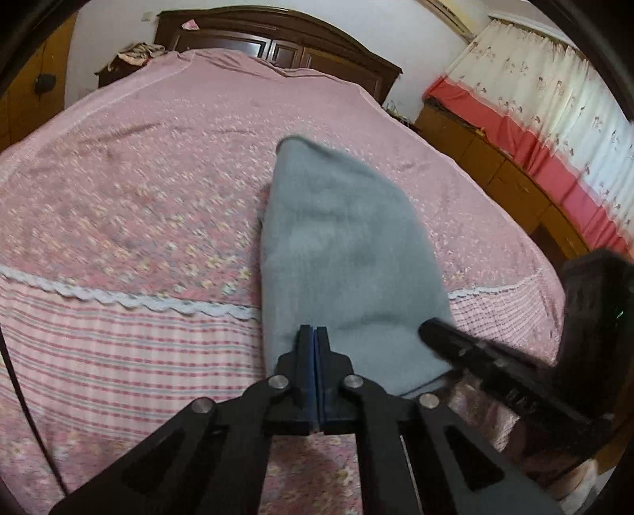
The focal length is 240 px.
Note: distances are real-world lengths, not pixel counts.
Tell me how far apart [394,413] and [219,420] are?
0.174 feet

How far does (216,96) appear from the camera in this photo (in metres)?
0.461

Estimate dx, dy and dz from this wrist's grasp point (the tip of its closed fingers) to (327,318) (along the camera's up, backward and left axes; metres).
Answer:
(0.006, -0.015, -0.013)

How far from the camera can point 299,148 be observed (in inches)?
8.68

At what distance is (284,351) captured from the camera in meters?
0.124

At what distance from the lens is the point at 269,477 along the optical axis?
0.089m

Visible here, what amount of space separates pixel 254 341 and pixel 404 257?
0.134 m

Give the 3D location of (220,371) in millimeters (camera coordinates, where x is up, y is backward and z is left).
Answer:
(-60, -129, 51)

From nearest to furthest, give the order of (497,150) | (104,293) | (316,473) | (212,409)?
(212,409), (316,473), (104,293), (497,150)

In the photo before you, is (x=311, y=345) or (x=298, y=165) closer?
(x=311, y=345)

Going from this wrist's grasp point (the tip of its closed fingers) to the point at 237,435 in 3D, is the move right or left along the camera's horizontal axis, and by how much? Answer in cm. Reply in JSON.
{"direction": "left", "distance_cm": 1.9}

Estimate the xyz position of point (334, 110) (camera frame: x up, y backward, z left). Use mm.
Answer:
(532, -689, -93)

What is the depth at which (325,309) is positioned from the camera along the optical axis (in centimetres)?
14.8

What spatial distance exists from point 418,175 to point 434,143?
1890mm

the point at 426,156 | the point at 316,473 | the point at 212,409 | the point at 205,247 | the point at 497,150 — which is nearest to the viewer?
the point at 212,409

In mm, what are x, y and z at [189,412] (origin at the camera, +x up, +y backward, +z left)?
(-44, -60, 36)

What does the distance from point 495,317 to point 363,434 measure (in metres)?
0.279

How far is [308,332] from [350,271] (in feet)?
0.212

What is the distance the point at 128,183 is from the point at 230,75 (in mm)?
1017

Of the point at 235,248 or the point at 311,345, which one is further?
the point at 235,248

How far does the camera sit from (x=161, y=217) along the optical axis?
17.3cm

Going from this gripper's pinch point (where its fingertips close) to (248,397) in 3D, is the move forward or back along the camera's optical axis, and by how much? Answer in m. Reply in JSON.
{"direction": "back", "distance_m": 0.060}

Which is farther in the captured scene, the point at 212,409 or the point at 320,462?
the point at 320,462

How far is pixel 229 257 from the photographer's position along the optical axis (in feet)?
0.580

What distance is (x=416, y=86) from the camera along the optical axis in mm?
1678

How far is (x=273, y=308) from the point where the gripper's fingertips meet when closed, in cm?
2.5

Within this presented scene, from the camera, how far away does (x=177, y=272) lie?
0.508 ft
